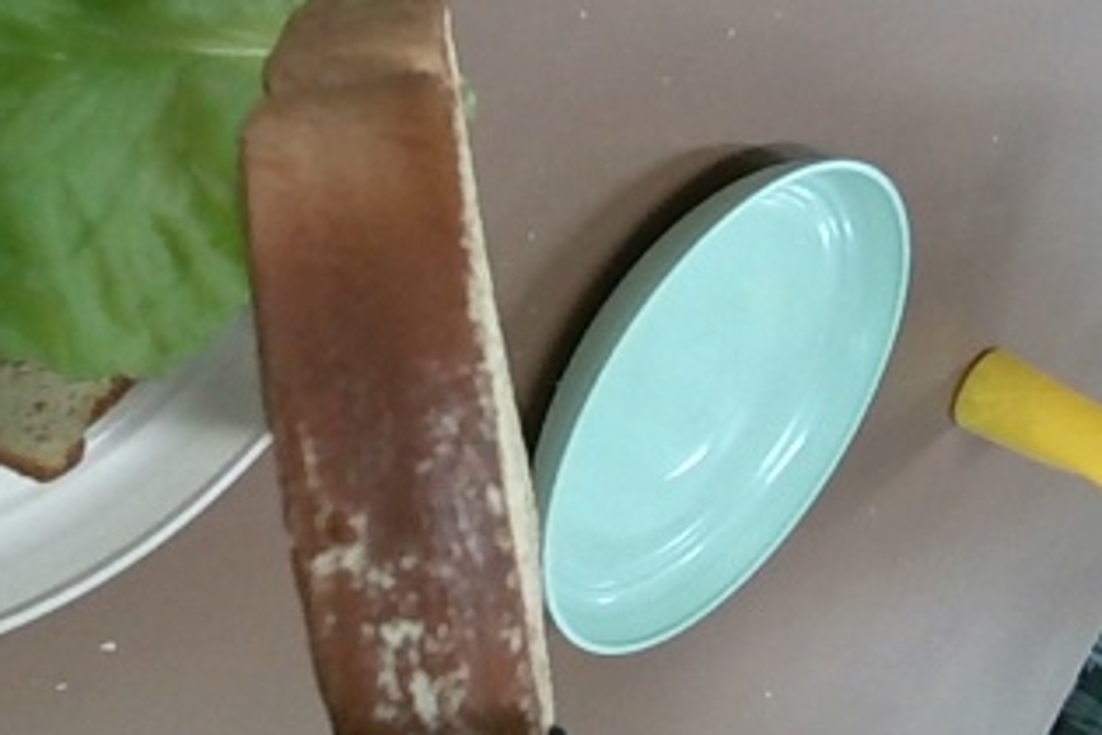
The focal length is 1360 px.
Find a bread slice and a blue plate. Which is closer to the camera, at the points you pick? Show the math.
Bread slice: pixel (407, 488), depth: about 10.8 cm
Blue plate: pixel (718, 390), depth: about 52.2 cm
Depths: 10.8 < 52.2
Answer: bread slice
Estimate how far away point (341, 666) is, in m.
0.111
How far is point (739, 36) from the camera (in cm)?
43.7
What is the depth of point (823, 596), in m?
0.734
